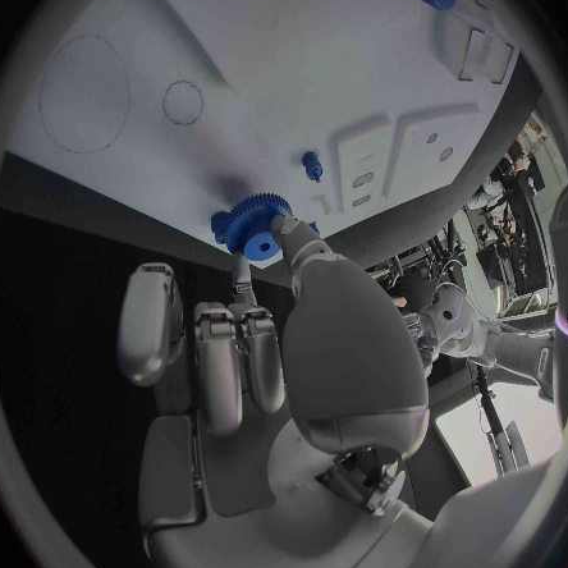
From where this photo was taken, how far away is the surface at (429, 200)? 259 millimeters.
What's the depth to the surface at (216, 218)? 154 millimeters.
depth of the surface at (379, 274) 1502 millimeters.
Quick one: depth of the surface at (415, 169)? 156 millimeters.
